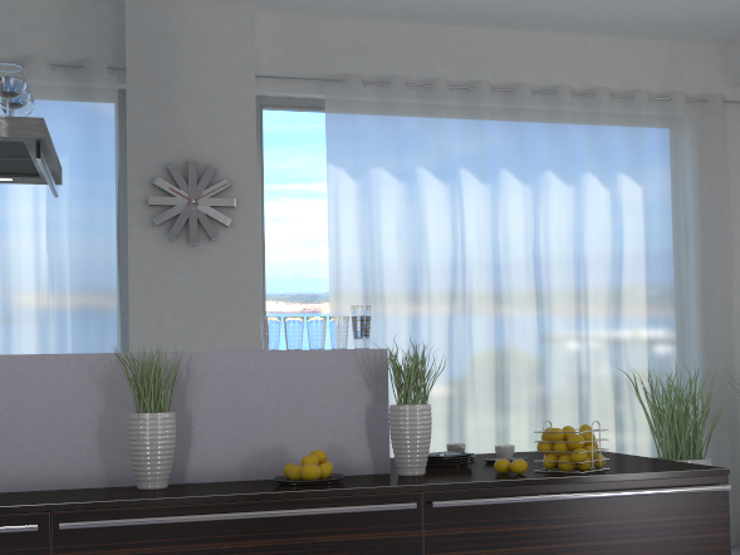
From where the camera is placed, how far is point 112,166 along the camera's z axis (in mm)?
6796

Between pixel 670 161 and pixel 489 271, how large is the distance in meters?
1.54

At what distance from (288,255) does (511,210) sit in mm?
1478

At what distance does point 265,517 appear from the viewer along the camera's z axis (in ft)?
11.1

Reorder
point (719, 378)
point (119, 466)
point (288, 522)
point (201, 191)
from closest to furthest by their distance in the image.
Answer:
point (288, 522) < point (119, 466) < point (201, 191) < point (719, 378)

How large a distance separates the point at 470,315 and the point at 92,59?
9.03 feet

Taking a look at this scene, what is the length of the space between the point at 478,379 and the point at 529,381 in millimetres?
344

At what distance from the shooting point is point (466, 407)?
7.10 metres

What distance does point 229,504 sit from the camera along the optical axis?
11.1ft

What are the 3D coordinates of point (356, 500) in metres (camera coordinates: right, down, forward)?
(-0.04, 0.69, 3.45)

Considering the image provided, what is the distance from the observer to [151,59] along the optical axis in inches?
269

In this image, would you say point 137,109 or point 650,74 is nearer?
point 137,109

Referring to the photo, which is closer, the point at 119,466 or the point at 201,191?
the point at 119,466

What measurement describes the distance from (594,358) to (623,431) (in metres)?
0.53

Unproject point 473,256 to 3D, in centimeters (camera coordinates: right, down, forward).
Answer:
(67, -13, 719)

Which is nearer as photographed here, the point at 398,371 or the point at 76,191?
the point at 398,371

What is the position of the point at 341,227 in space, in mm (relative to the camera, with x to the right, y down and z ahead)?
(-176, -309, 7053)

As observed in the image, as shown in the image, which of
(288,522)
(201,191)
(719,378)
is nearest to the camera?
(288,522)

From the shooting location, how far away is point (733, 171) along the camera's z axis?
7.69m

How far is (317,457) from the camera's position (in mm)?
3680

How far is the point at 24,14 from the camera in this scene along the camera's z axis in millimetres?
6851

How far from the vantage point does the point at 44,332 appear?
6.60 m

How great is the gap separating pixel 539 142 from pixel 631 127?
667mm
